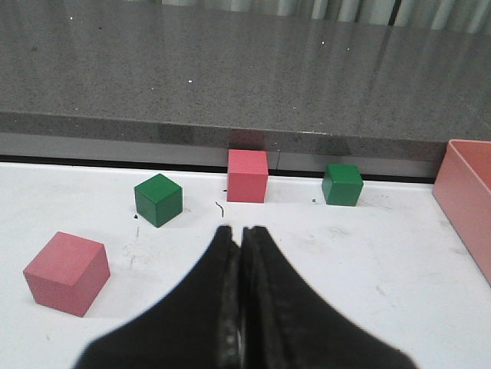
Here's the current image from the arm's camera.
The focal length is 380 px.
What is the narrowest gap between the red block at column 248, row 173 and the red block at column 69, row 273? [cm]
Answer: 19.9
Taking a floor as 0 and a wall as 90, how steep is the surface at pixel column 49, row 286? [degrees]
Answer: 89
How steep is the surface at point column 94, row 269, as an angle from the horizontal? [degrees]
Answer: 88
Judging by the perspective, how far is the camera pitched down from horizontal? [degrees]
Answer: 40
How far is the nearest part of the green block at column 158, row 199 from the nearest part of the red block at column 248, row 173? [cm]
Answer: 7.0
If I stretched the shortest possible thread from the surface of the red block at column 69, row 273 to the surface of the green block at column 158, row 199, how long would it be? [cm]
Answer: 9.1
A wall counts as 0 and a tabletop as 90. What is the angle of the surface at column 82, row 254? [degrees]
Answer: 89
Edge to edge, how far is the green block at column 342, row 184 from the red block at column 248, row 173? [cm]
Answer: 9.8
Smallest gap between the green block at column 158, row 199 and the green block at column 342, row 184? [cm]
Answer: 22.6
